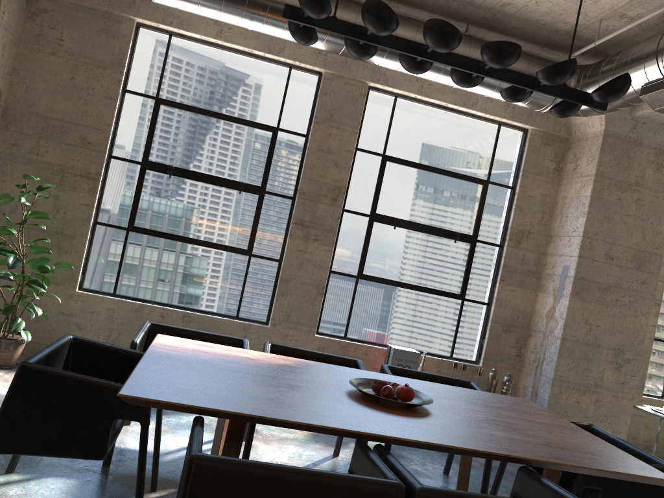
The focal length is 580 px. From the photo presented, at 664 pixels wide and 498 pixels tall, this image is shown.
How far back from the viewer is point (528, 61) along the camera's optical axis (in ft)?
17.0

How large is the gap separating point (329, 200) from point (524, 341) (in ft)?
8.34

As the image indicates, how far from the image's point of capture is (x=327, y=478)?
1800mm

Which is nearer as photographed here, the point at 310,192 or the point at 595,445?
the point at 595,445

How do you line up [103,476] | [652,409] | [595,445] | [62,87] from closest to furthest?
[595,445], [103,476], [62,87], [652,409]

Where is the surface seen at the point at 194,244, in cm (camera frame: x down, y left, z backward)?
(-5, 130, -546)

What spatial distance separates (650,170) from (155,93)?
4808 mm

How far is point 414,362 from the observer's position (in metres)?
5.29

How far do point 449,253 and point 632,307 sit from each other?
1.83 metres

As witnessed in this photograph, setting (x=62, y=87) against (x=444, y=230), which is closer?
(x=62, y=87)

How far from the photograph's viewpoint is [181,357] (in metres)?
2.87

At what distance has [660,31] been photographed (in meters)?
4.75

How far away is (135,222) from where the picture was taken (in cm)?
536

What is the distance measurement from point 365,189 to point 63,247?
288 centimetres

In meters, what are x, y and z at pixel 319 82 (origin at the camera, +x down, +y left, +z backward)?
(-1.63, 0.12, -5.62)

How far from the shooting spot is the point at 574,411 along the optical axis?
5.53m

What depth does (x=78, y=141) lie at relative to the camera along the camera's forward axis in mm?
5184

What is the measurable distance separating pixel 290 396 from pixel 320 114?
142 inches

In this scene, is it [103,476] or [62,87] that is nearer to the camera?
[103,476]

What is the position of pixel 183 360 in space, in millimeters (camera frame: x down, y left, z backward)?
(547, 728, -2826)

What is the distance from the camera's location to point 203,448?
149 inches

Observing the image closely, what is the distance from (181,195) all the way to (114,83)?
116 centimetres

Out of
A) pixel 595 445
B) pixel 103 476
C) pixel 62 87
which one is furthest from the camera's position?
pixel 62 87
